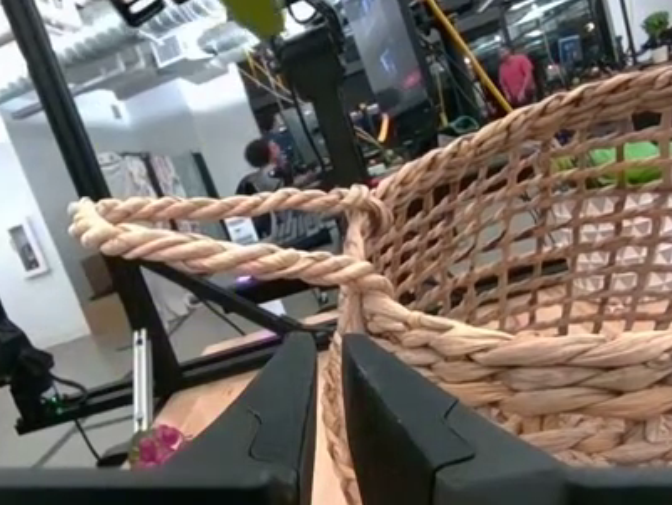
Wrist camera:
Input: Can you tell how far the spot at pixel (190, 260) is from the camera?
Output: Close to 162 millimetres.
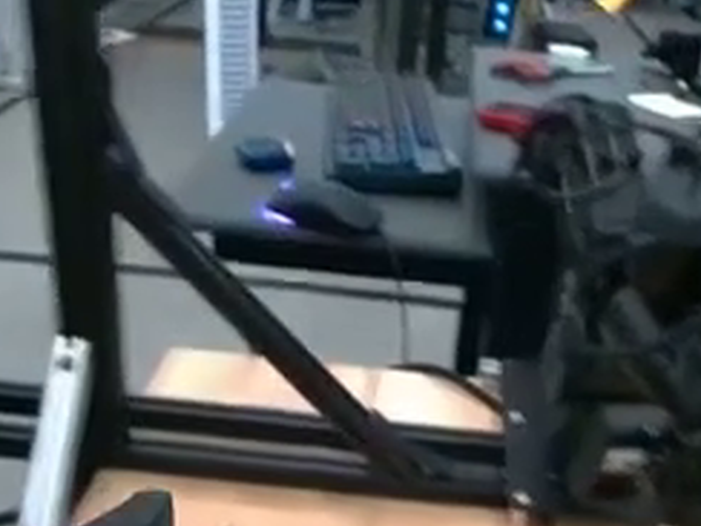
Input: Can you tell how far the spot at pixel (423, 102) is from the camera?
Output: Close to 1350 millimetres.
